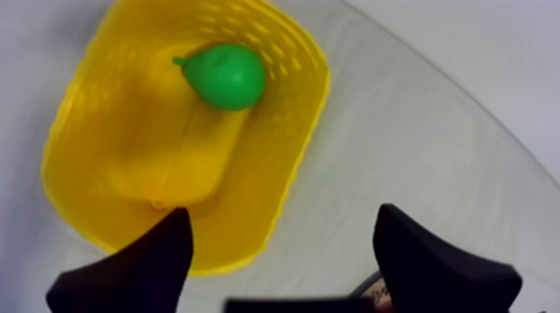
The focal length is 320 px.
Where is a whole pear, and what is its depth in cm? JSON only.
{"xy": [223, 77], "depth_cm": 26.7}
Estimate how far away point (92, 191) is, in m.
0.245
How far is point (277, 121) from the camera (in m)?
0.295
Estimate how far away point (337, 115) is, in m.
0.392
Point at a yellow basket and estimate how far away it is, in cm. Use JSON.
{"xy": [92, 141], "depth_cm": 25.0}
